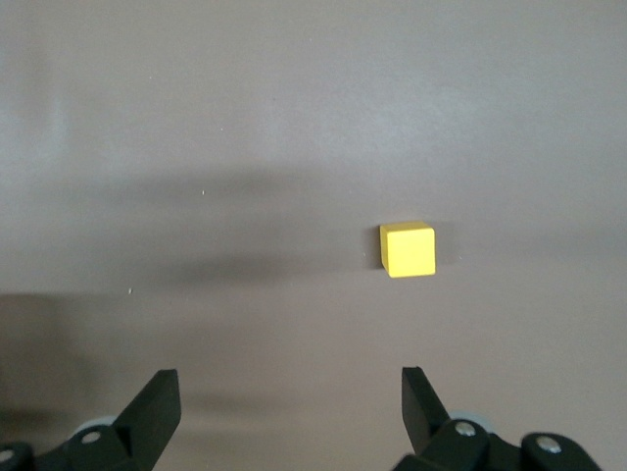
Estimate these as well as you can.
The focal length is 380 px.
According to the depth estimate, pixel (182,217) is 44.1 cm from the camera.
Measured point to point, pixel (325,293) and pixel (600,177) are 33.9 cm apart.
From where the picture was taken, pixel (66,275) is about 45.8 cm away.
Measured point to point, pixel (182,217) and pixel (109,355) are 20.9 cm apart.
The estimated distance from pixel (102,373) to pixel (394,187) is 43.6 cm.
